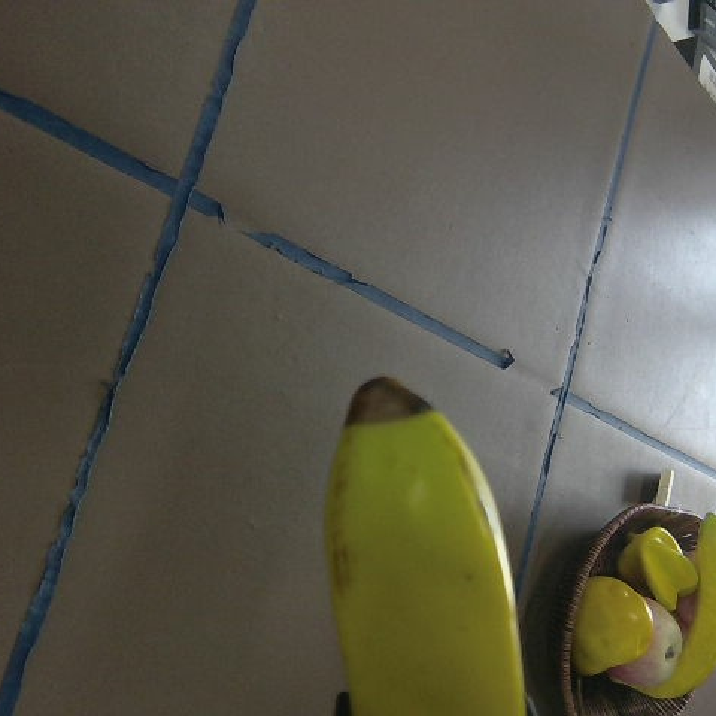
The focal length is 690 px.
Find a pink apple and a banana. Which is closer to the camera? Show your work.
Pink apple: at (651, 670), depth ≈ 62.8 cm
Banana: at (422, 592), depth ≈ 16.3 cm
Comparison: 16.3 < 62.8
Closer: banana
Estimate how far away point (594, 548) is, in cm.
61.4
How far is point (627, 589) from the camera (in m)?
0.614
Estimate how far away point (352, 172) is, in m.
0.453
